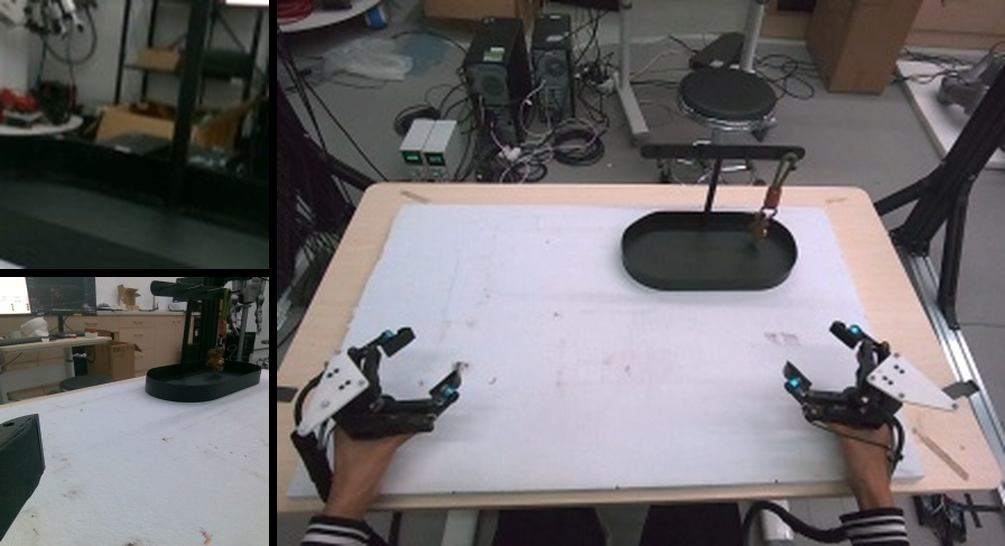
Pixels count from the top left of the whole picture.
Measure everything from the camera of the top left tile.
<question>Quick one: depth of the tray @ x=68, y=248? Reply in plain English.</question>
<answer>Its depth is about 0.28 meters.</answer>
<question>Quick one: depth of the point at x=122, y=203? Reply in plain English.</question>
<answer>Its depth is about 0.42 meters.</answer>
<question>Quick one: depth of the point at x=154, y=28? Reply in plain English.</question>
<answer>Its depth is about 3.54 meters.</answer>
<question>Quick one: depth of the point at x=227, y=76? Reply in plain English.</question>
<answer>Its depth is about 3.11 meters.</answer>
